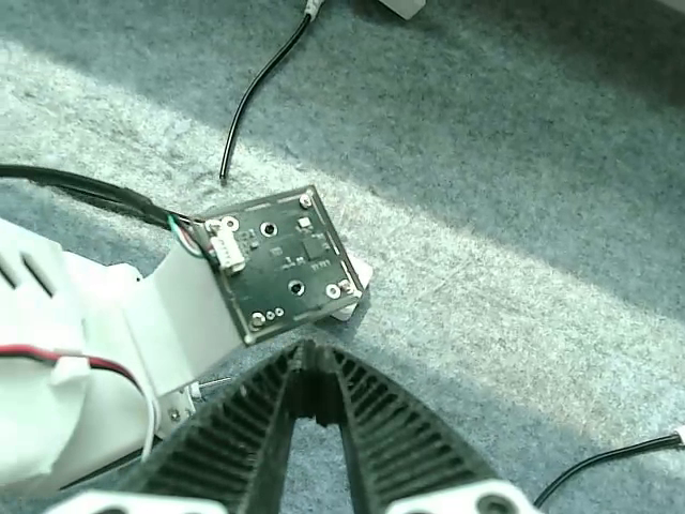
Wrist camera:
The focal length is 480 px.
pixel column 216, row 449 or pixel column 658, row 405 in front = pixel column 216, row 449
pixel column 634, row 199 depth estimate = 31.9 cm
measured depth of pixel column 604, row 409 = 27.1 cm
viewer distance to pixel column 165, row 175 = 26.0 cm
depth to pixel column 117, row 258 = 24.1 cm
pixel column 232, row 20 z distance from camera = 30.2 cm
